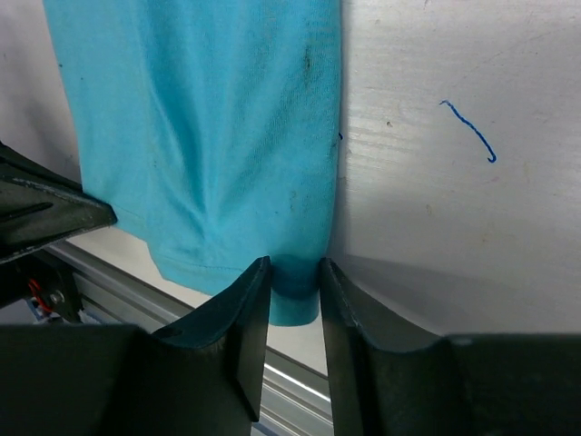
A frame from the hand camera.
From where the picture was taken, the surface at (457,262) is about 12 cm away.
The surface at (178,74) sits 15 cm from the camera.
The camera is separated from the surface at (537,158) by 10 cm.
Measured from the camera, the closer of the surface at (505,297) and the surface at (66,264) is the surface at (505,297).
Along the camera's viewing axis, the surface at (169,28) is 14 cm out.
